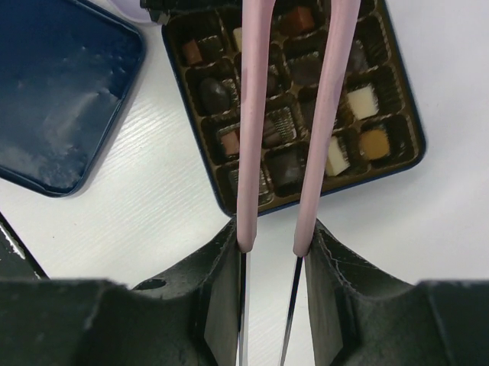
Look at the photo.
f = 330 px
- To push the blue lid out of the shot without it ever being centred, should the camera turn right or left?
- right
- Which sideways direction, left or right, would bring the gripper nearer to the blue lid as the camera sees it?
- left
